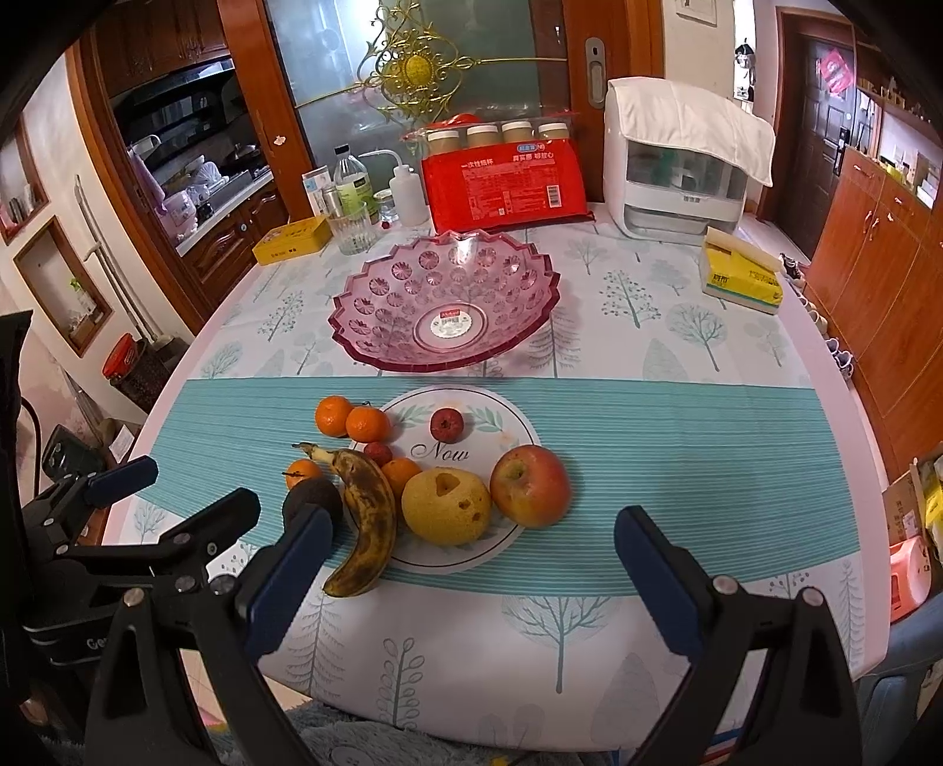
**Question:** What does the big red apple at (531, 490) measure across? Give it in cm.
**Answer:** approximately 6cm

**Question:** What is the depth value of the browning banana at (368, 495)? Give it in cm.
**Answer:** approximately 28cm

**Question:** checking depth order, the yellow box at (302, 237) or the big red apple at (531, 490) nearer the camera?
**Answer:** the big red apple

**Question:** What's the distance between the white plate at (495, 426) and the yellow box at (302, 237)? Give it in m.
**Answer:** approximately 0.61m

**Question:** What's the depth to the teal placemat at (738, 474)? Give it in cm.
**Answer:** approximately 29cm

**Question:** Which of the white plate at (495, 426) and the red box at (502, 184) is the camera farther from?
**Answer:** the red box

